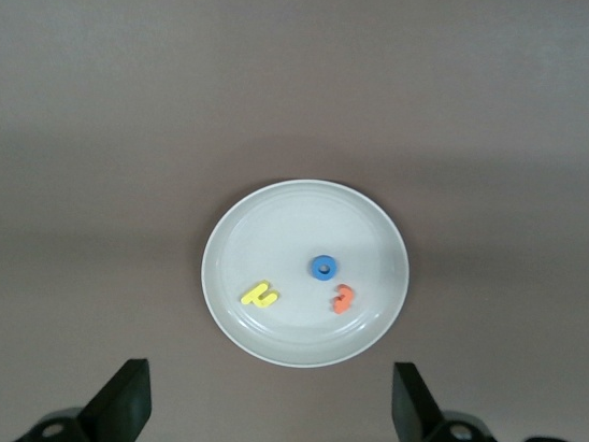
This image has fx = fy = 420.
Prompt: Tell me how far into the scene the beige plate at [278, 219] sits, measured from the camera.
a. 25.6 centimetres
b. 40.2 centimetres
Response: b

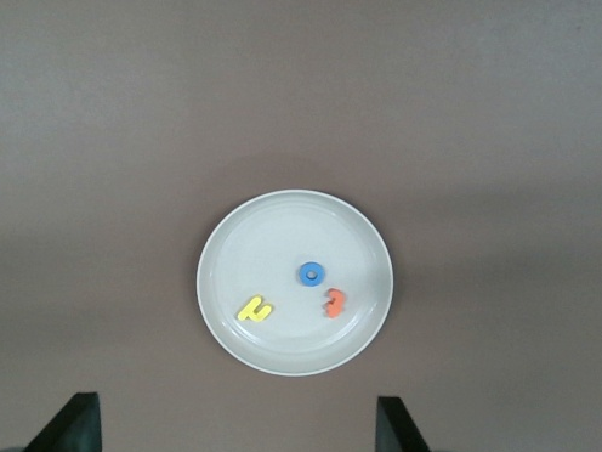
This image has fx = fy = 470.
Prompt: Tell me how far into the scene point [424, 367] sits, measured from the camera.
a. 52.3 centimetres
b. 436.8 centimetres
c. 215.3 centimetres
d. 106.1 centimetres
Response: a

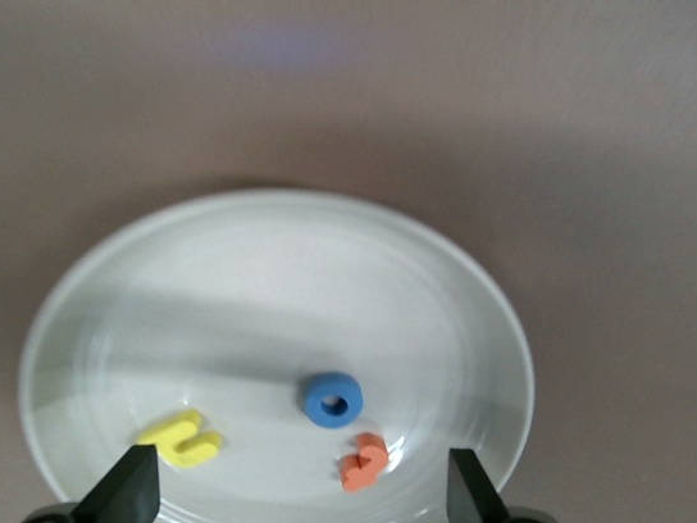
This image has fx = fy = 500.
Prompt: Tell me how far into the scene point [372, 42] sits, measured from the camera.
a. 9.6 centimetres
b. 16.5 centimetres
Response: b

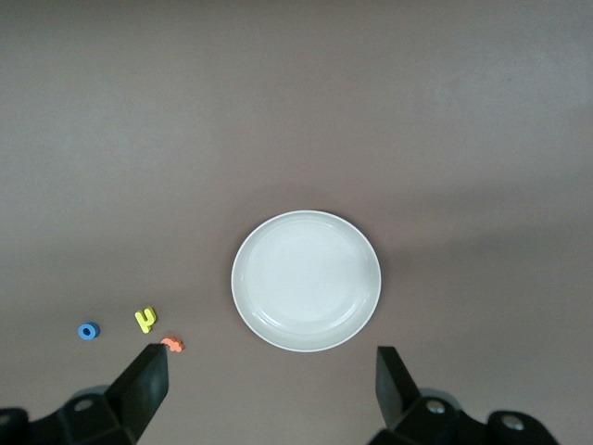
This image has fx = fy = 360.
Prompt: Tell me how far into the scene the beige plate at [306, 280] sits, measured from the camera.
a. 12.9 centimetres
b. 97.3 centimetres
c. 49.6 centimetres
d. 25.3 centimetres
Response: c

